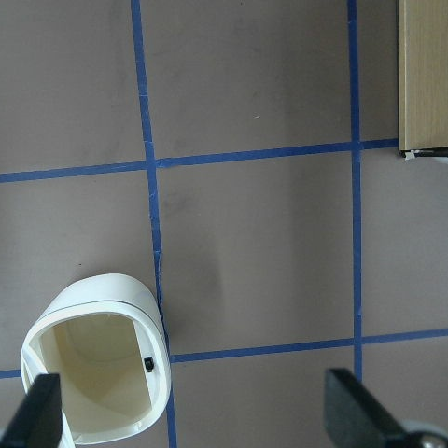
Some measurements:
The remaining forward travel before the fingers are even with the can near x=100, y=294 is 24.6 cm.
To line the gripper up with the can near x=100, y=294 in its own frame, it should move 6.7 cm left and 3.1 cm down.
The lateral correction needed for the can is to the left.
